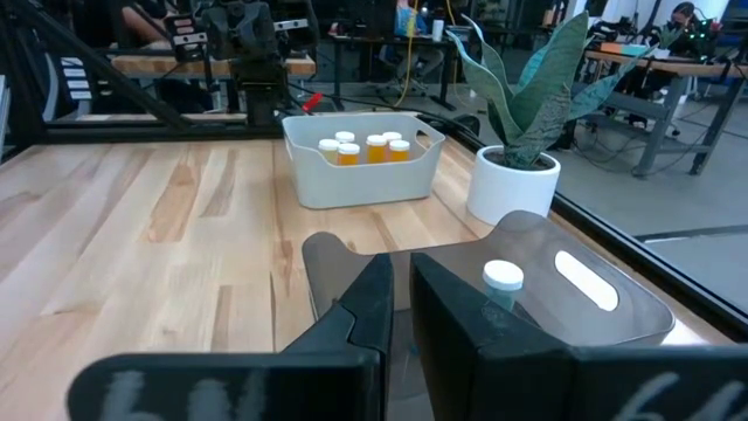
Query: How wide does the white cap near 503,274 measure (centimetres)? Reply in plain English.
Result: Around 2.7 cm across.
Query: In terms of distance to the camera, which is greater: the white-capped amber medicine bottle near 348,150 or the white cap near 503,274? Reply in plain English.
Result: The white-capped amber medicine bottle, I'd say.
